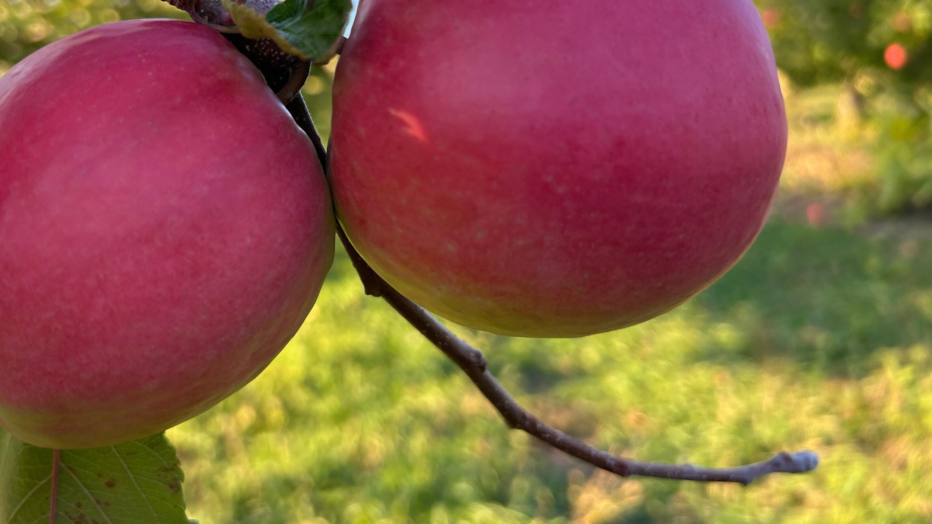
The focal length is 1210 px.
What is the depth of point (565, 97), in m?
0.18
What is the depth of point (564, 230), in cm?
18.8
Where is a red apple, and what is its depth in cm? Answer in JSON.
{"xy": [553, 118], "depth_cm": 18.5}
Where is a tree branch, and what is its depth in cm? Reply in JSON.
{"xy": [508, 402], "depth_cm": 24.2}
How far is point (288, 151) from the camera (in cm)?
20.0
